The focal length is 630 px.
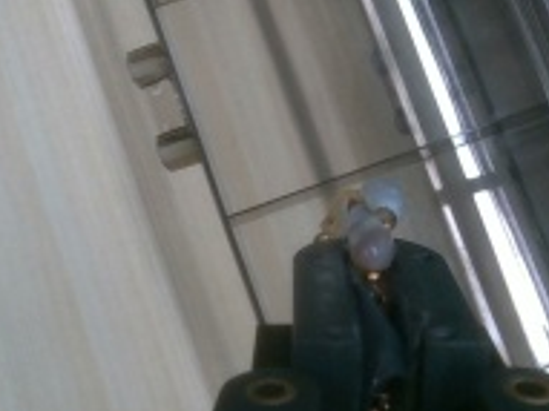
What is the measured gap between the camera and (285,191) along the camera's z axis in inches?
10.00

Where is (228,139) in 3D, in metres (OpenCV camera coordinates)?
(-0.018, -0.026, 0.257)

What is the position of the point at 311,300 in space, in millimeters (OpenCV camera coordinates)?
(6, 14, 91)

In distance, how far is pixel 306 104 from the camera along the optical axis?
26.0 centimetres

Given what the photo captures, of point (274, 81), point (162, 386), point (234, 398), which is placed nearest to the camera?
point (234, 398)

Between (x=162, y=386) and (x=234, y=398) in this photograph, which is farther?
(x=162, y=386)

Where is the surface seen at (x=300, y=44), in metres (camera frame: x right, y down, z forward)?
(0.011, -0.066, 0.264)

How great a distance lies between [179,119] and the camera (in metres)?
0.257

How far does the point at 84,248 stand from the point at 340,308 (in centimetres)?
18.1

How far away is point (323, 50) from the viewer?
0.264m

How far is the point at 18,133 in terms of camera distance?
0.837 ft

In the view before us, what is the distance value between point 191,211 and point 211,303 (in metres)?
0.037

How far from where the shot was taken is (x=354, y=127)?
0.259m

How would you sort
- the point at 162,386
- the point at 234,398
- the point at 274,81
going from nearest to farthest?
the point at 234,398 < the point at 162,386 < the point at 274,81

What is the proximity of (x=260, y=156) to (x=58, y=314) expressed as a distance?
10.0cm

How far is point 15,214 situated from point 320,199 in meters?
0.120

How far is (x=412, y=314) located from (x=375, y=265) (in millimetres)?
17

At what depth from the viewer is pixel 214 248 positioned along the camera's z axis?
0.249m

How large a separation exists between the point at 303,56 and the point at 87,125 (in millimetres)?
92

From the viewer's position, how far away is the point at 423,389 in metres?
0.077

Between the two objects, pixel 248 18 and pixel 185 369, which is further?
pixel 248 18

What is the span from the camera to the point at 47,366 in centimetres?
24.1

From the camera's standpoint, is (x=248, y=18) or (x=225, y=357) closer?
(x=225, y=357)
